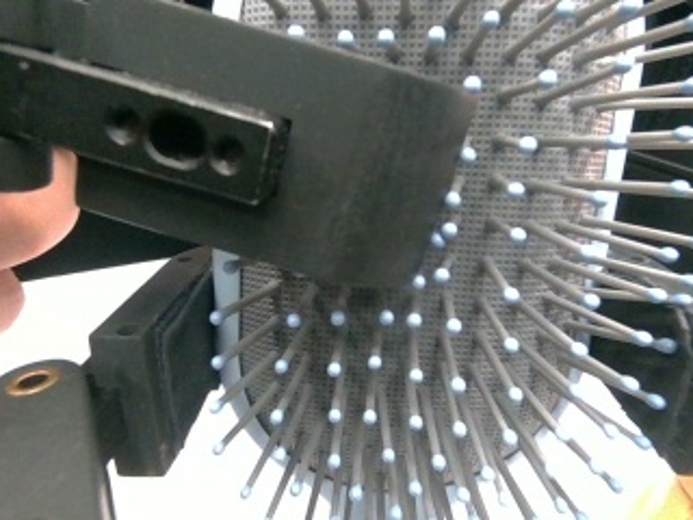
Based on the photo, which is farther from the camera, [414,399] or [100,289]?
[100,289]

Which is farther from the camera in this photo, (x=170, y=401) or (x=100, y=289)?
(x=100, y=289)

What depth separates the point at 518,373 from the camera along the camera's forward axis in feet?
0.284

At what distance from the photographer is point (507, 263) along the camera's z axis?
0.083 metres

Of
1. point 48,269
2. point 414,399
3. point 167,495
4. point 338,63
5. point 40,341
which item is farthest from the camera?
point 48,269

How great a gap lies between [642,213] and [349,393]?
1.813 metres

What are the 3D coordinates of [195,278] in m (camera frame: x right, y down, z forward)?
(-0.026, 0.003, 0.083)

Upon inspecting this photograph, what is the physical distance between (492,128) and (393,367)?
45 millimetres

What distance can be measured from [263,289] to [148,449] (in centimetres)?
3.1

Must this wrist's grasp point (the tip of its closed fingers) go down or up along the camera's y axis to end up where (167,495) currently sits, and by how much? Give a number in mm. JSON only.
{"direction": "down", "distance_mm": 100}

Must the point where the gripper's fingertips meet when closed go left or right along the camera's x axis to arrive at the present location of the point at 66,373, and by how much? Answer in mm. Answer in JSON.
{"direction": "left", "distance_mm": 51}

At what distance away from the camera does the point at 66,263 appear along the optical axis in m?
0.382

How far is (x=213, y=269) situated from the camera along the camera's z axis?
0.086m

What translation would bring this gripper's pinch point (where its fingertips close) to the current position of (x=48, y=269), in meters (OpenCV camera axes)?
(-0.243, 0.001, 0.259)

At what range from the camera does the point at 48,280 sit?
35.0cm

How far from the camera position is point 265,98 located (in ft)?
0.204

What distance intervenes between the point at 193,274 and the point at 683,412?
0.284 feet

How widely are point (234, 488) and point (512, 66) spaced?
0.718ft

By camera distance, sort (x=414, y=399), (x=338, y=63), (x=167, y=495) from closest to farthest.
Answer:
1. (x=338, y=63)
2. (x=414, y=399)
3. (x=167, y=495)

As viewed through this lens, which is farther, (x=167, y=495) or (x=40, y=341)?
(x=40, y=341)

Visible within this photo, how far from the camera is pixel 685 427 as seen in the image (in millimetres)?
75

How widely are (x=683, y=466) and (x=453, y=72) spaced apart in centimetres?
7.6

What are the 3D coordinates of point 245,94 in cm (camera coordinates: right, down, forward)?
(-1.3, -2.2, 6.2)

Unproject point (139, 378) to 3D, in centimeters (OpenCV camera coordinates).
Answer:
(-3.0, 1.7, 6.9)

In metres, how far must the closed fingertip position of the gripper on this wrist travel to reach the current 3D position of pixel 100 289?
0.302

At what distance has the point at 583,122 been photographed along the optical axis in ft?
0.258

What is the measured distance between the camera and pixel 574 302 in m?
0.082
